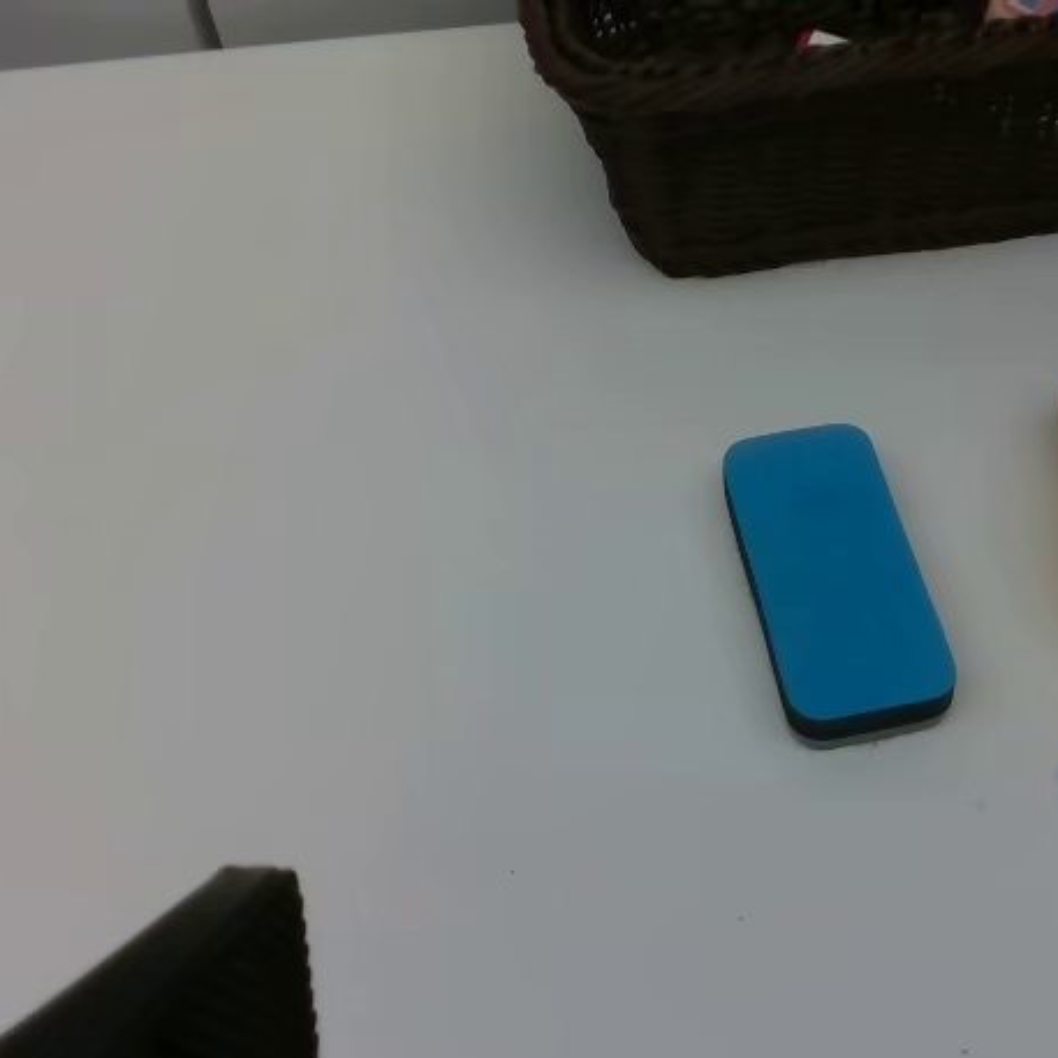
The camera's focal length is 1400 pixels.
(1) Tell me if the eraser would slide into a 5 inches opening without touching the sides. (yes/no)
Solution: Yes
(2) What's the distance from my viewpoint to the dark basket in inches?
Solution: 19.2
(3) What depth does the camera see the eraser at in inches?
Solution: 16.4
